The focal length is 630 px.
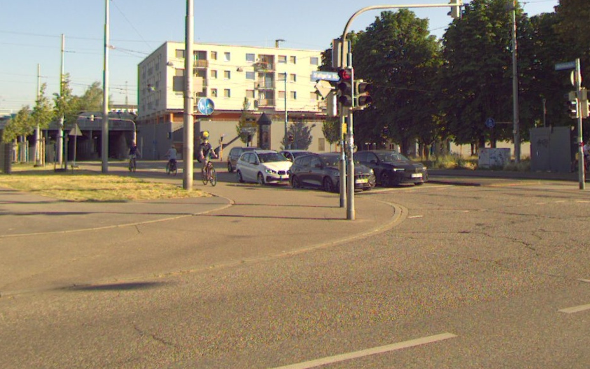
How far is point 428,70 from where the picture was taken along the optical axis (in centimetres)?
5356

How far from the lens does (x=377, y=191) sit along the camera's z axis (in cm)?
2044

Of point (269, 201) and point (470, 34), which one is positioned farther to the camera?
point (470, 34)

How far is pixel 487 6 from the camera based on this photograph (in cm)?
4775

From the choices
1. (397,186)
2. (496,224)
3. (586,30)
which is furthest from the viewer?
(586,30)

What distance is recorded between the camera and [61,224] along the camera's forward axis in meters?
12.3

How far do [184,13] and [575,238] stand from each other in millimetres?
15224

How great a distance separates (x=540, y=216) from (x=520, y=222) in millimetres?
916

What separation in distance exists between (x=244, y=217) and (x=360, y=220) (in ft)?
7.78

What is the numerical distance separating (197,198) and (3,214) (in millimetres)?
4648

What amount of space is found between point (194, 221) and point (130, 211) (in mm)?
2081

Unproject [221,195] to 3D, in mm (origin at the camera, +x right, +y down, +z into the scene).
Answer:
(-1998, 272, 17457)

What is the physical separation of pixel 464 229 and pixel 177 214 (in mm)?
5911

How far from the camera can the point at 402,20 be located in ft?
179

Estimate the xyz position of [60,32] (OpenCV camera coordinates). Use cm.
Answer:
(-1892, -1182, 5055)

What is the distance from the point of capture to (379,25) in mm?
54893

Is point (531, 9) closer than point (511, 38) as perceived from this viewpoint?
No

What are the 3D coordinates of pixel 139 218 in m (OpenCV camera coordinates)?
(-3.09, 0.64, 12.83)

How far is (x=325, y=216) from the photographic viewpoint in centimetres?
1340

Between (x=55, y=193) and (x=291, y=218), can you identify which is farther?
(x=55, y=193)

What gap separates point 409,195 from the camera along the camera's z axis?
712 inches

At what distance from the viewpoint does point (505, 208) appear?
547 inches

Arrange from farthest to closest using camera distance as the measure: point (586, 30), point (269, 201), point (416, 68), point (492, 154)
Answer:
point (416, 68), point (492, 154), point (586, 30), point (269, 201)
